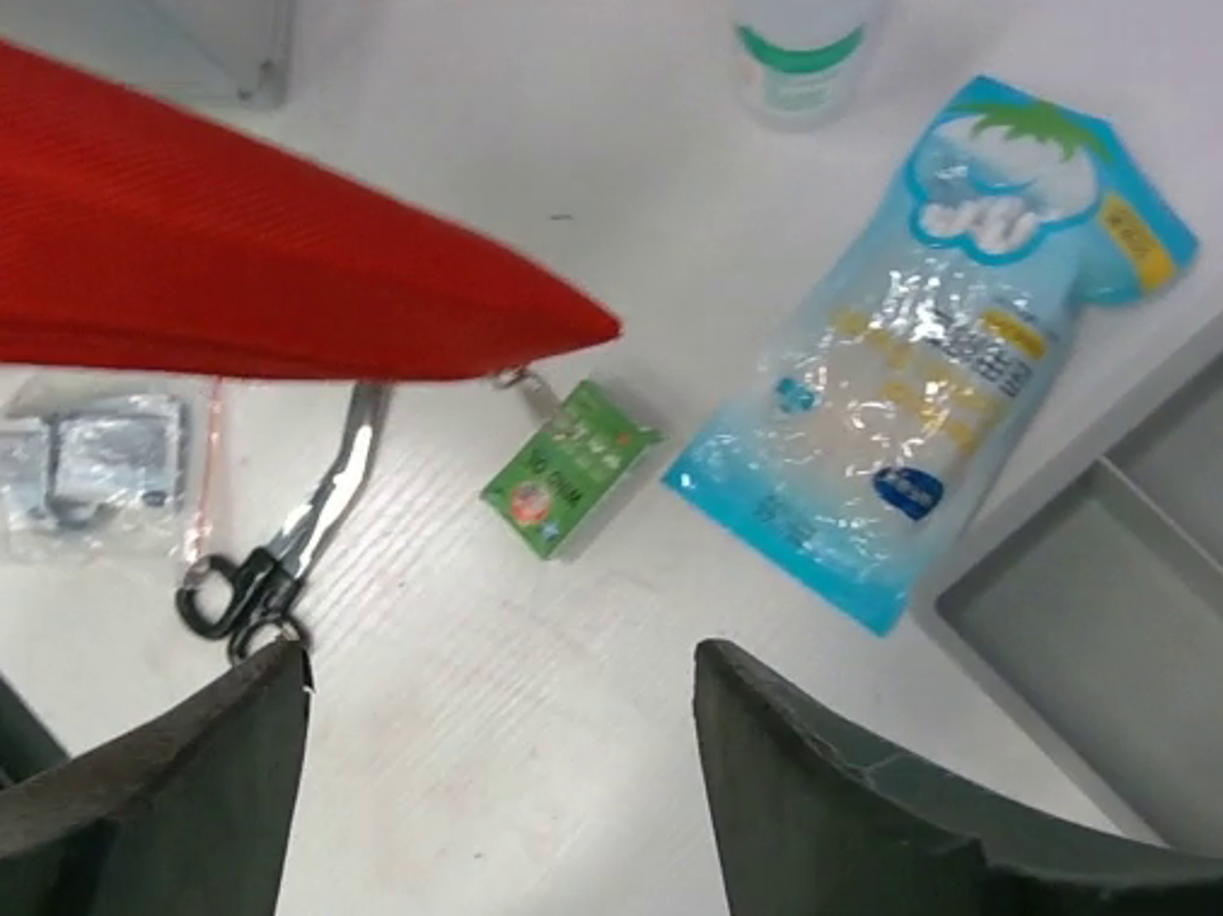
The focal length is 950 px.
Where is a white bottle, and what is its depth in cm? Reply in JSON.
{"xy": [798, 18], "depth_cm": 26.8}
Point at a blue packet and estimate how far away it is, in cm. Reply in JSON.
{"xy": [912, 368], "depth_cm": 30.8}
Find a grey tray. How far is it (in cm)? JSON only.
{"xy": [1117, 615], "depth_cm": 30.4}
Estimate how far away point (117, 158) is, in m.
0.127
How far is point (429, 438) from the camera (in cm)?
36.6
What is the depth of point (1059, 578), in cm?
30.8
